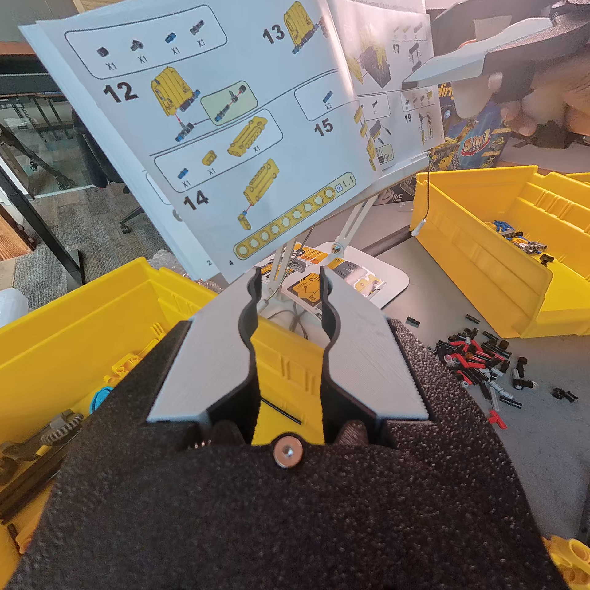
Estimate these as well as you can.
distance camera to the spot at (37,546) (cm)	4.2
farther of the spot at (237,160) and the spot at (290,425)	spot at (290,425)
camera range to the spot at (365,492) (cm)	4.6
sensor-to-spot at (520,387) distance (cm)	24.3
point-to-point distance the spot at (520,387)–the spot at (37,546) (cm)	33.7
